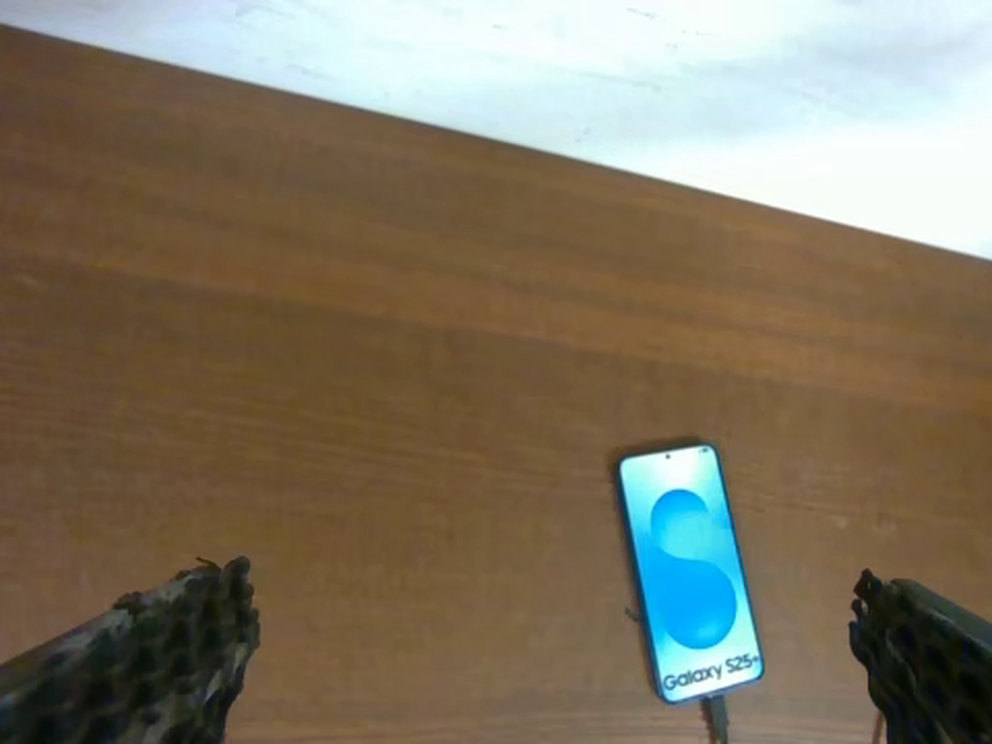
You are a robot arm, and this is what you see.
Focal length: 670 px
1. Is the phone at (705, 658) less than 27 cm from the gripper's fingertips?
No.
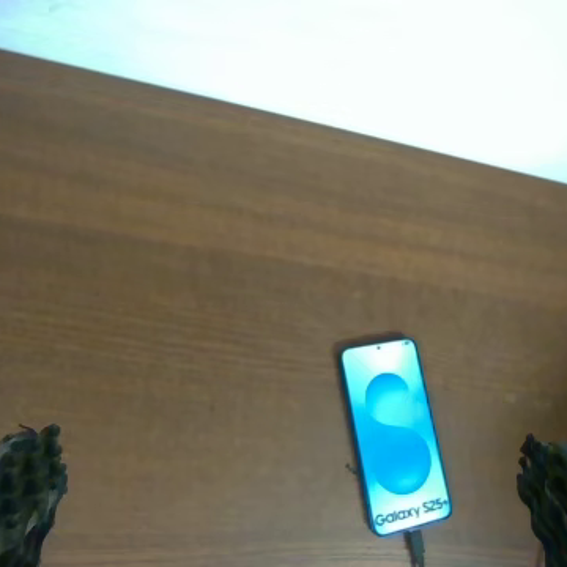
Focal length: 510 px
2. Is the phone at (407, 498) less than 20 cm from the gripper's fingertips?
No.
